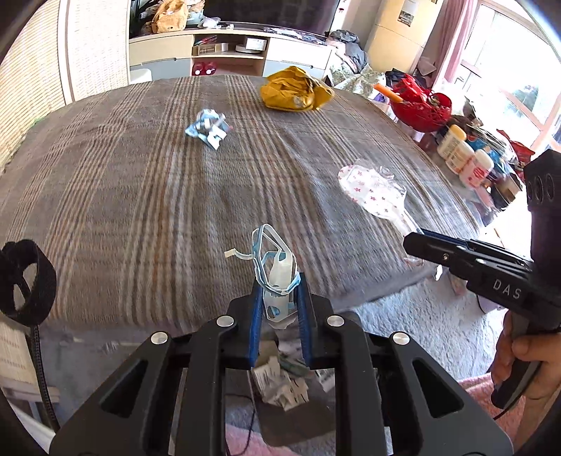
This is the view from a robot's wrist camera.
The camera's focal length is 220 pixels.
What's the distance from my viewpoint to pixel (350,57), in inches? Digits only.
51.3
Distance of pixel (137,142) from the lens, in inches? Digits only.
8.9
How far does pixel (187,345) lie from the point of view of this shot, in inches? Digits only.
2.5
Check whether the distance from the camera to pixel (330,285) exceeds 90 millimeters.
yep
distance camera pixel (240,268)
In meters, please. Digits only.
0.163
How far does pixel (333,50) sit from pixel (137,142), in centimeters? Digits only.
158.0
